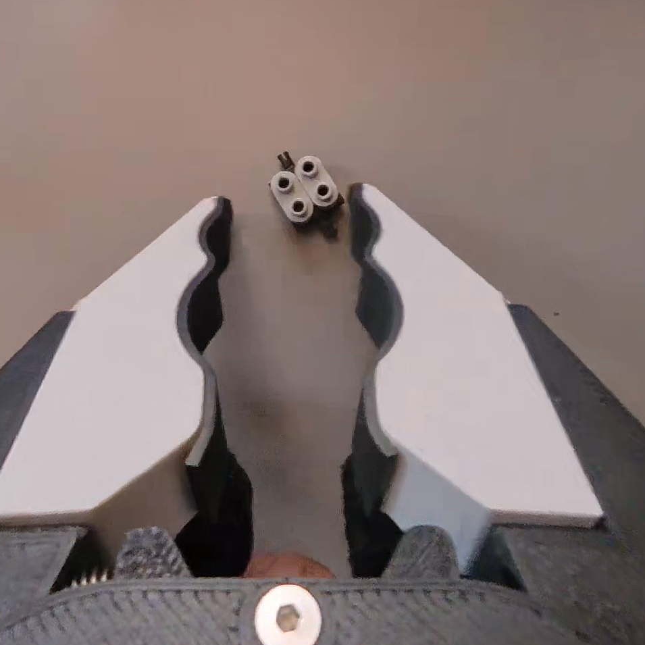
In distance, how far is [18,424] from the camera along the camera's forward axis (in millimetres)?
73

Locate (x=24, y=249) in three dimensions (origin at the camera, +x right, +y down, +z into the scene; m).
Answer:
(-0.087, -0.023, 0.151)

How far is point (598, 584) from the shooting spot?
6.3cm

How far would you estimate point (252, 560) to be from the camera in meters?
0.145

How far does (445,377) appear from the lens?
0.273 feet

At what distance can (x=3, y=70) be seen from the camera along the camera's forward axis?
156 millimetres

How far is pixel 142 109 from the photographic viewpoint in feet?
0.510

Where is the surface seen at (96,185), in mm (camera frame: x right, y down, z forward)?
(-68, -42, 153)

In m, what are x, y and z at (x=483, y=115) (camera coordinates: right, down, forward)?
(0.047, -0.063, 0.158)

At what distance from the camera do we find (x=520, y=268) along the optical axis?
0.504ft

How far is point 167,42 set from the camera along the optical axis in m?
0.158

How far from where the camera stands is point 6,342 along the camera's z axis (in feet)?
0.486
